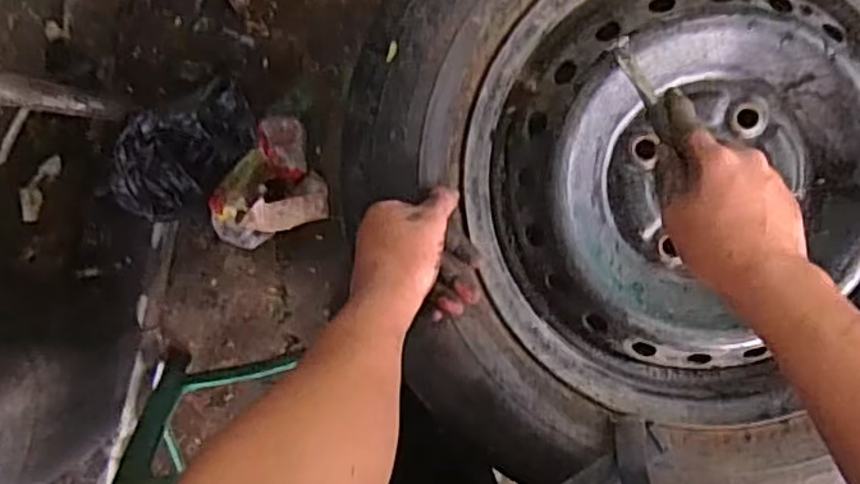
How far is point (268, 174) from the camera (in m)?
1.166
